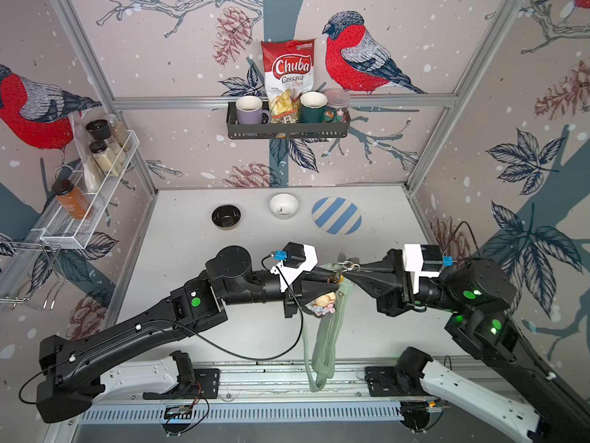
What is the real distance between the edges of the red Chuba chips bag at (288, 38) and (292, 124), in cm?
23.7
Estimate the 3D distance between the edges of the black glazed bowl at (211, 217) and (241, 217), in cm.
11.5
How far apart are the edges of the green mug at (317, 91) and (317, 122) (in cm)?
9.8
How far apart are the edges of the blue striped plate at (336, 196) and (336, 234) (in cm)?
18.4
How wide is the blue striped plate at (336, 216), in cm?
20.7
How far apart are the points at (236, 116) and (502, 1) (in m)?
0.80
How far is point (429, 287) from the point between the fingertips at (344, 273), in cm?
13.7
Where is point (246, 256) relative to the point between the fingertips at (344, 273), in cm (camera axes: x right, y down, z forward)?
-16.5, -3.6, -3.9
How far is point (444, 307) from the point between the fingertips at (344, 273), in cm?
17.4
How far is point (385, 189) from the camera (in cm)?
123.0
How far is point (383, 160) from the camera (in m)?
1.21
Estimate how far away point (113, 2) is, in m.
0.74
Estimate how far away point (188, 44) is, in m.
0.83
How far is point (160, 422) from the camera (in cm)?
69.7
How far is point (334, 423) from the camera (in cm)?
69.8
